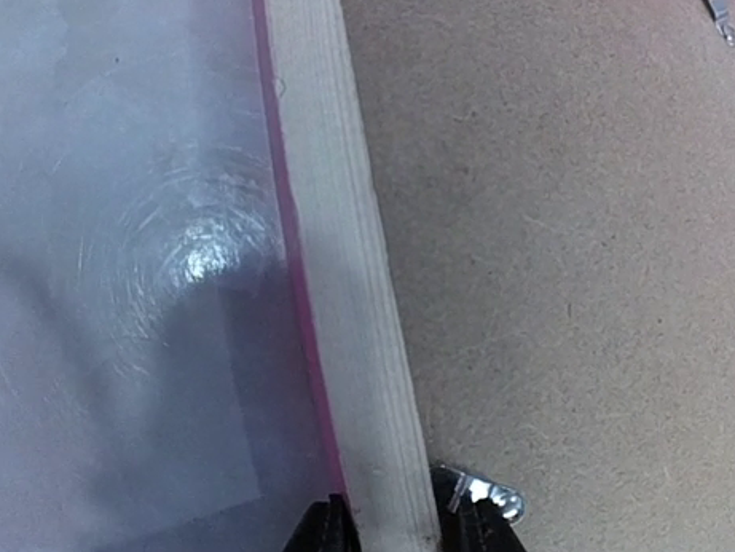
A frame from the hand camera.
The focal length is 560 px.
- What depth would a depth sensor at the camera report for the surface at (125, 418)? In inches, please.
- 3.8 in
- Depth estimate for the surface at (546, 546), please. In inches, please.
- 4.1 in
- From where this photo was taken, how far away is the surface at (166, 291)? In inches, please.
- 3.9 in
